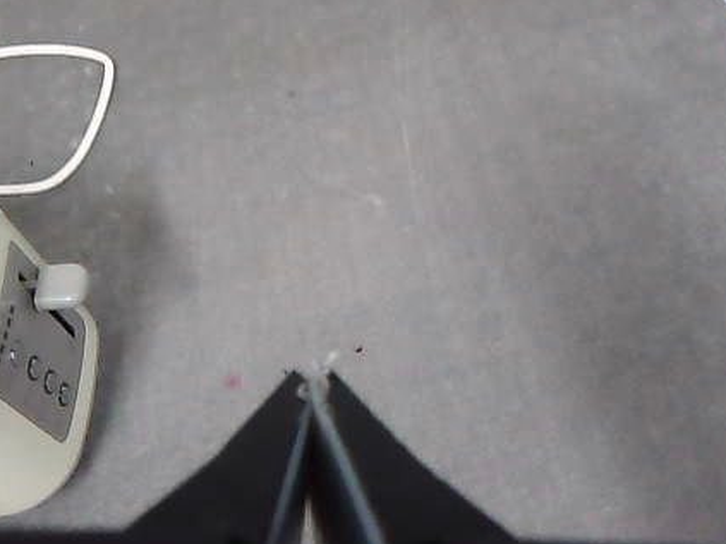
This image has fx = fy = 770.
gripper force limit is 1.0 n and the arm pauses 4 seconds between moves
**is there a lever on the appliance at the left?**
yes, there is one

**Work out how far the point at column 539, row 261 is from the camera's viewpoint. Report lengths in centimetres. Just the number.**
54.3

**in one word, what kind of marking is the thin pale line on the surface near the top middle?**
scratch

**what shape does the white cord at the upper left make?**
it makes a rounded loop that runs off the left edge.

**Distance between the point at column 534, row 206 and the grey table at column 450, row 134 please
Report lengths in centimetres. Just the number.**
8.9

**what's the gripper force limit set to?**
the gripper force limit is 1.0 n.

**Tell me the distance between the camera and the grey table at column 450, row 134. Report lengths in centimetres. Just the number.**
59.9

